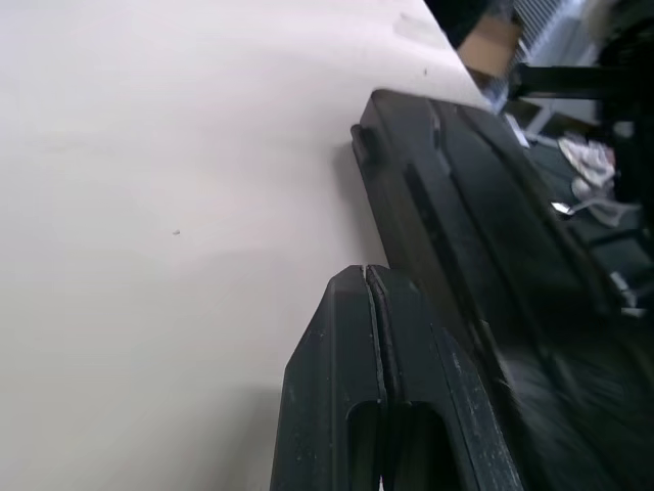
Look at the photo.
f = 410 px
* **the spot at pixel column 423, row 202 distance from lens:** 15.0 cm
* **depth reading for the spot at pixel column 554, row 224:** 16.1 cm
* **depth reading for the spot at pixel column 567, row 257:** 14.9 cm
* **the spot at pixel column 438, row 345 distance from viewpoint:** 6.6 cm
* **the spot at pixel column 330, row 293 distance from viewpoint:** 7.6 cm
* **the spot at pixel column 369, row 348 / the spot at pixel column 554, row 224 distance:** 13.1 cm
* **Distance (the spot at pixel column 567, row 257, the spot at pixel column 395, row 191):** 6.9 cm
